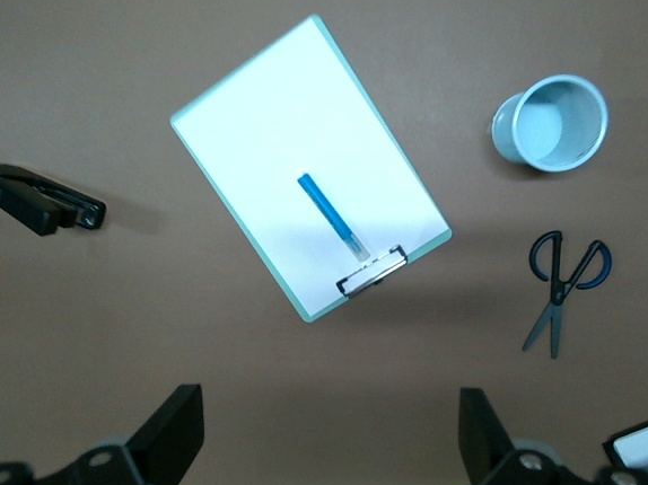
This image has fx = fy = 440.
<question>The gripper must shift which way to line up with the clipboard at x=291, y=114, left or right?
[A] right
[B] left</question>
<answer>B</answer>
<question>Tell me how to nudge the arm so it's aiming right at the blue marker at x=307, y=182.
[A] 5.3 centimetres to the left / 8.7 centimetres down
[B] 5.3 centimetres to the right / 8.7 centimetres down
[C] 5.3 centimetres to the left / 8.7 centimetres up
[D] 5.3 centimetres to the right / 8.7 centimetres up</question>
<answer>C</answer>
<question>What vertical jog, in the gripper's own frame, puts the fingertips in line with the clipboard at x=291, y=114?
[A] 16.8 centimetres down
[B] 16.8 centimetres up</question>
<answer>B</answer>
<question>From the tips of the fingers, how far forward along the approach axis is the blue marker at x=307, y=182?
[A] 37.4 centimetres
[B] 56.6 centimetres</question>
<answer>A</answer>
